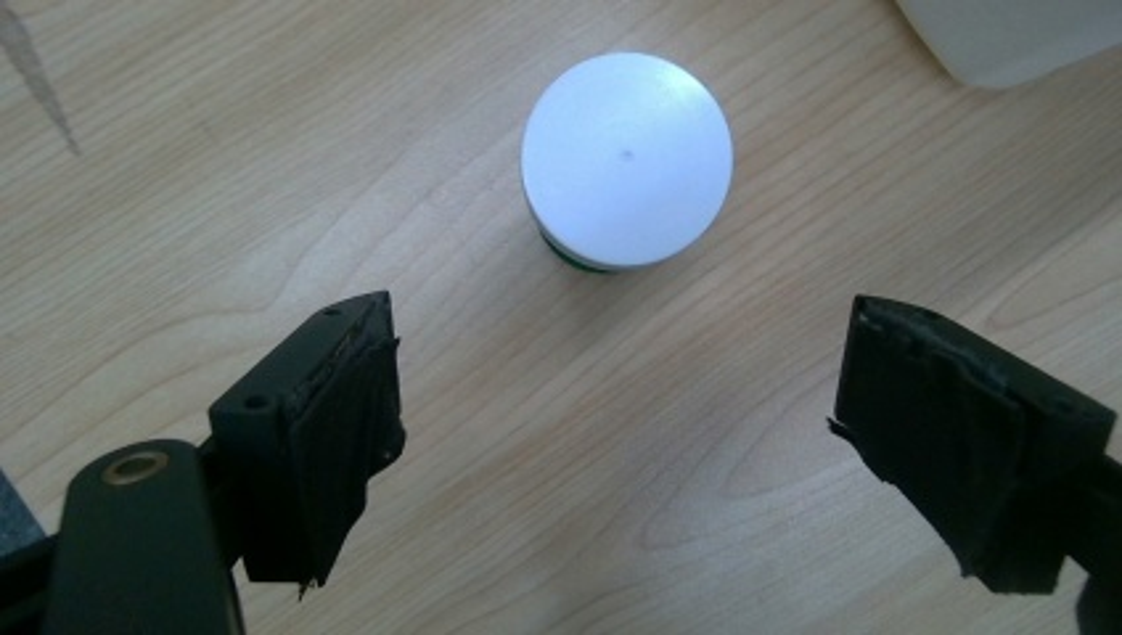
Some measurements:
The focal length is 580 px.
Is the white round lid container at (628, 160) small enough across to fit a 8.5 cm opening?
yes
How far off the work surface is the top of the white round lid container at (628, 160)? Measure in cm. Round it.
Its top is 5 cm up.
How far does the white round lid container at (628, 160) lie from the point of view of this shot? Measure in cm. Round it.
About 11 cm.
